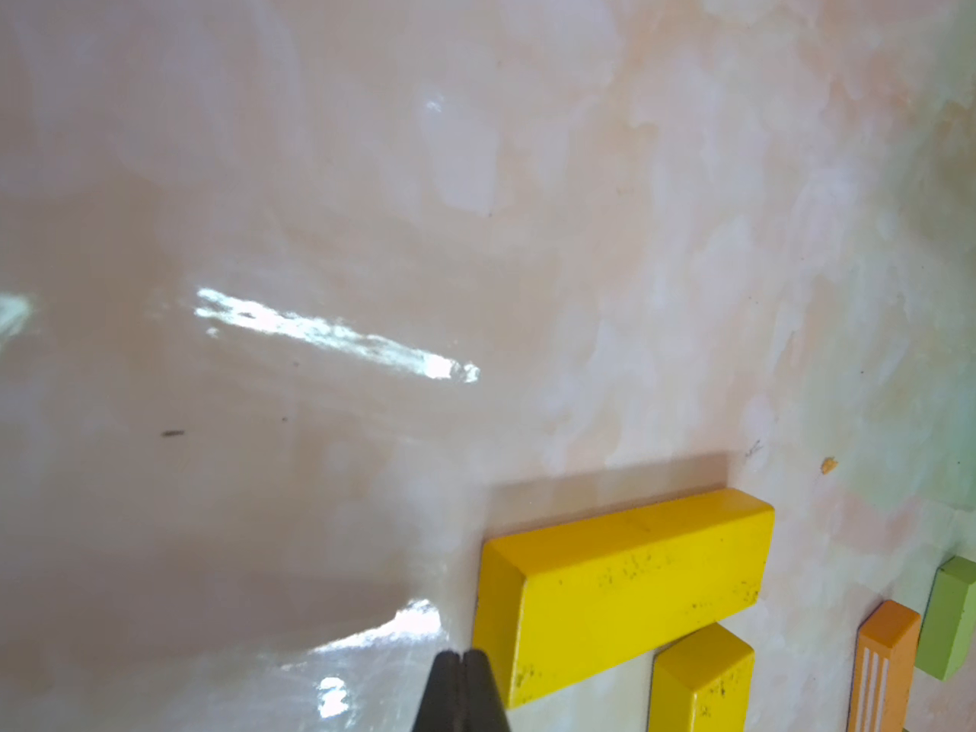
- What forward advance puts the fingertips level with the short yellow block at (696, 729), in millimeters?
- Approx. 28 mm.
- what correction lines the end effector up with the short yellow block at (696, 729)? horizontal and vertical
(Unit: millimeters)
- Right: 67 mm; down: 62 mm.
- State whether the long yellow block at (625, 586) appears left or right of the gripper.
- Right.
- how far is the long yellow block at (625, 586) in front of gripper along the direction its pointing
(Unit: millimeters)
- Approx. 21 mm.
